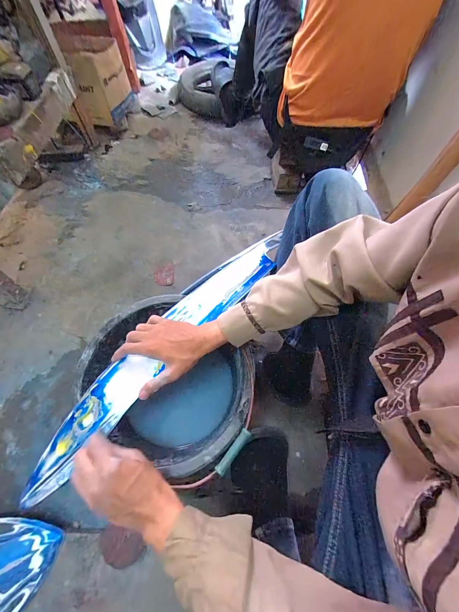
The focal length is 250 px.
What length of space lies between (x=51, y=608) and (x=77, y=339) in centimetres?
56.8

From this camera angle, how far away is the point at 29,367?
2.337 ft

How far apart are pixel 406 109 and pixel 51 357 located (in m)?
1.461

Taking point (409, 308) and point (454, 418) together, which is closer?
point (454, 418)

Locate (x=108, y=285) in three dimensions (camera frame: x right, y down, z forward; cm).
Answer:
(-41.1, -7.0, 83.5)

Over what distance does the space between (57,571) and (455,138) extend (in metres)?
1.287

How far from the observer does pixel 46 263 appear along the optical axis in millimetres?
882

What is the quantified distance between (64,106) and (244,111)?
892mm

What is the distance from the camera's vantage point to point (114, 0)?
1.052 m

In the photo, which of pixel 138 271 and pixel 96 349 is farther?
pixel 138 271

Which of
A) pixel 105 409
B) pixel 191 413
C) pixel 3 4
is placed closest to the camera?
pixel 105 409

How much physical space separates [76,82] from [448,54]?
4.398ft

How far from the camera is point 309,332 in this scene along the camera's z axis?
1.802 ft

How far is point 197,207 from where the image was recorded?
1023 mm

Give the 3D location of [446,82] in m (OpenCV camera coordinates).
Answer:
(0.745, -0.767, 0.847)

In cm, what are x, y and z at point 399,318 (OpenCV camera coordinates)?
(20.1, 1.5, 29.1)

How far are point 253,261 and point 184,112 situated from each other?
1.253 metres

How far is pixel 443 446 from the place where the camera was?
20.2cm

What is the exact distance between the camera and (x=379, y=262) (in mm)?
304

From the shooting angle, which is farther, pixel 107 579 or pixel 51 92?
pixel 51 92

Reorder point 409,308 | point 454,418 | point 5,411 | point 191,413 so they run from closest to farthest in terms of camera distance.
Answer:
point 454,418
point 409,308
point 191,413
point 5,411

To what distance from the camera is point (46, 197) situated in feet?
3.383

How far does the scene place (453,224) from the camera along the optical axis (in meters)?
0.228
